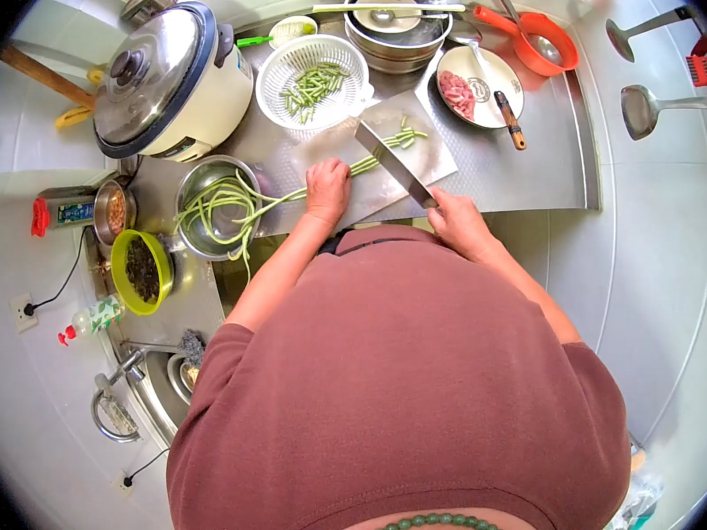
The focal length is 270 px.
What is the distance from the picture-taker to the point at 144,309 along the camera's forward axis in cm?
53.2

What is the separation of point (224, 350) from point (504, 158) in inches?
24.80

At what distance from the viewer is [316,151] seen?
50.3 cm

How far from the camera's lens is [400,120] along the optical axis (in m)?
0.48

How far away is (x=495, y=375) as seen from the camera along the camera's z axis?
16.1 centimetres

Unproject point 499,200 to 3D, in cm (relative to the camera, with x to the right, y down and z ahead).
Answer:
(31.5, -14.0, 51.9)

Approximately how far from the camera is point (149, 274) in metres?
0.55

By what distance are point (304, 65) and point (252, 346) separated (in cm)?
55.5

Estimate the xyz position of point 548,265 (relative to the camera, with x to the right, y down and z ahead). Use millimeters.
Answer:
(644, 1, 732)

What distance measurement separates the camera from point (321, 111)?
486 mm

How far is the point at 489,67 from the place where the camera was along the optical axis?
1.307 ft

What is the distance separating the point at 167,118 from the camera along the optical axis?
0.923ft

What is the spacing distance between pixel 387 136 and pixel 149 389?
1.11 metres

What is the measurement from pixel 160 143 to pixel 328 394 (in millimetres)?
472

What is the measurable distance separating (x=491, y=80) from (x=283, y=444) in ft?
2.13

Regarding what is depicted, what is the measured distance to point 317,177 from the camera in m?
0.44

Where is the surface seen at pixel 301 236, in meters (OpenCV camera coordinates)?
(-0.081, -0.046, 0.423)
